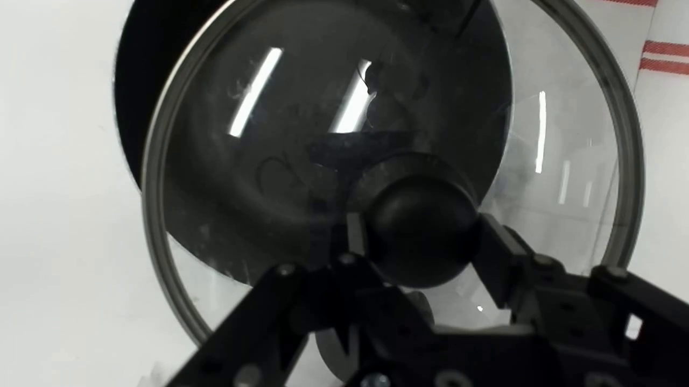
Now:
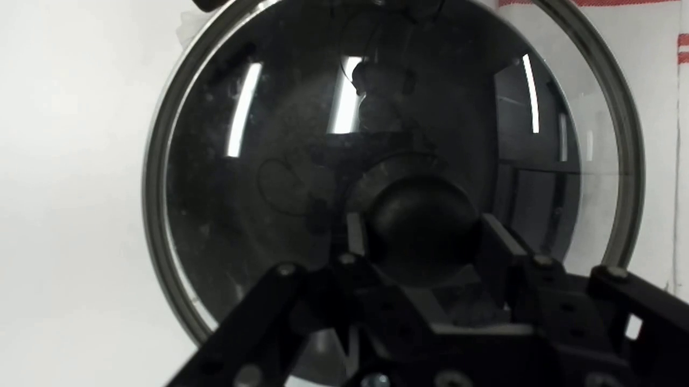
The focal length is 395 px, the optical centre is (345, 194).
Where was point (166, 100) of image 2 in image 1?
moved
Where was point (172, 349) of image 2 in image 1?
[106, 241]
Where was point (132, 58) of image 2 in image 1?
out of view
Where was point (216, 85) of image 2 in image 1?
moved
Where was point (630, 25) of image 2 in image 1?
[604, 22]
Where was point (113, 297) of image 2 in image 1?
[57, 179]
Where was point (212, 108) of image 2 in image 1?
moved
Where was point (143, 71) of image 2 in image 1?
out of view
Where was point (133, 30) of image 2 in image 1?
out of view
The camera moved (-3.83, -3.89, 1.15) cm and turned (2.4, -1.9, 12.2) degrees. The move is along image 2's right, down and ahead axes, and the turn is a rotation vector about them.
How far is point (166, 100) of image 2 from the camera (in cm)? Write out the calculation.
Match in image 1: it moved, so can't triangulate
Estimated depth ≈ 19.9 cm
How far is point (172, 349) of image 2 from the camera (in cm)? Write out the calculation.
Match in image 1: (106, 241)
Lens distortion: small
Corrected for the turn = (106, 241) rotated by (-2.4, 1.9, -12.2) degrees = (138, 304)
Parallax in y = 304 - 349 = -45 px
Pixels from centre = 304 - 194 = 110 px
Depth = (focal length × move down - pixels from centre × move ahead) / parallax = (395 × (-3.89) - 110 × 1.15) / (-45) = (-1536.55 - 126.5) / (-45) = -1663.05 / (-45) = 37.0 cm
